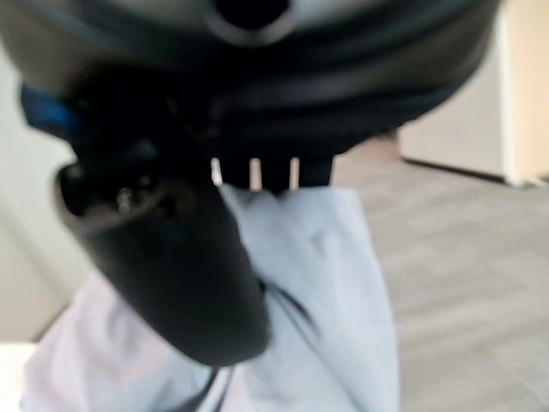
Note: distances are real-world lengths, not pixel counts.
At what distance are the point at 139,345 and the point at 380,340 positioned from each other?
0.096 metres

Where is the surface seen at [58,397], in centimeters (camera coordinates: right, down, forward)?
(-8.5, 7.3, 10.1)

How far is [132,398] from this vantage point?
99mm

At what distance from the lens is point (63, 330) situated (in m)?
0.108

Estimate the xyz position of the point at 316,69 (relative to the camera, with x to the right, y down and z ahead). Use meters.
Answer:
(0.008, -0.027, 0.049)

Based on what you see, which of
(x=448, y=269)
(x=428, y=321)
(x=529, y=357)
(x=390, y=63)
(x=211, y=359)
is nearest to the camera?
(x=390, y=63)

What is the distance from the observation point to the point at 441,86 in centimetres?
5.6

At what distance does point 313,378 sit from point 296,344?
17mm

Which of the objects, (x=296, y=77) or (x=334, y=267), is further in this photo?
(x=334, y=267)

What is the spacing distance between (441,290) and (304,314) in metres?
1.171

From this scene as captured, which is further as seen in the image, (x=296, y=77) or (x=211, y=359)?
(x=211, y=359)

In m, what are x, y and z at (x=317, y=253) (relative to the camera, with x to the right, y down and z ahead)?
(0.016, 0.015, 0.097)

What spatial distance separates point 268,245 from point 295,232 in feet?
0.037

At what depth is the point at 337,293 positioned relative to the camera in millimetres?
97

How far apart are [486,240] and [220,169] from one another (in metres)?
1.451

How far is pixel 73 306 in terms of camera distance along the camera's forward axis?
112 millimetres

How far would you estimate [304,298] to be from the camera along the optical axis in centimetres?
9.3

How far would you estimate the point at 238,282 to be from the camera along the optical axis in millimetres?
74

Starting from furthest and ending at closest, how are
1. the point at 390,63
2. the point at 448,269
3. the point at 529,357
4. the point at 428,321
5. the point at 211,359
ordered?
the point at 448,269
the point at 428,321
the point at 529,357
the point at 211,359
the point at 390,63

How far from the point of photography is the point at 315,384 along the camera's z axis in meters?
0.101

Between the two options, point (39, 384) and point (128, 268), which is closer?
point (128, 268)

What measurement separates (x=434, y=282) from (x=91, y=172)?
1278mm

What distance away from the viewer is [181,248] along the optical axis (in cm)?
6.1
